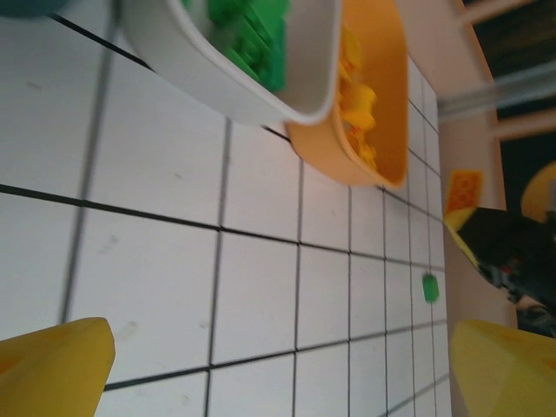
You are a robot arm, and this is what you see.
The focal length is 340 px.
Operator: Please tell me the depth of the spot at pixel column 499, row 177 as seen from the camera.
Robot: 71.8cm.
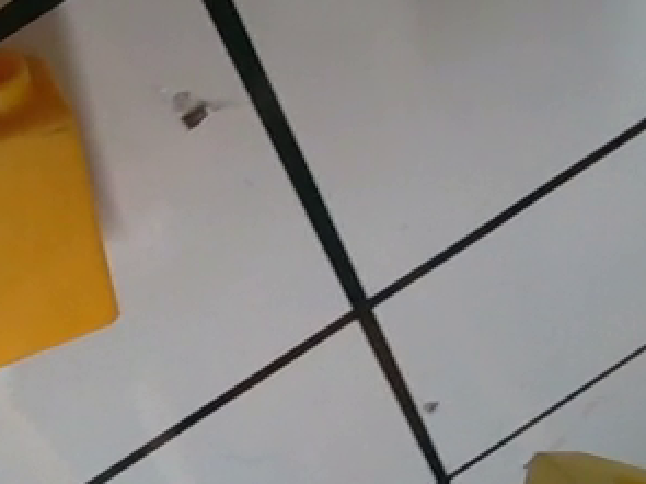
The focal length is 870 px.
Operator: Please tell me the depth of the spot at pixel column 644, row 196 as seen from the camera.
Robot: 21.2cm.
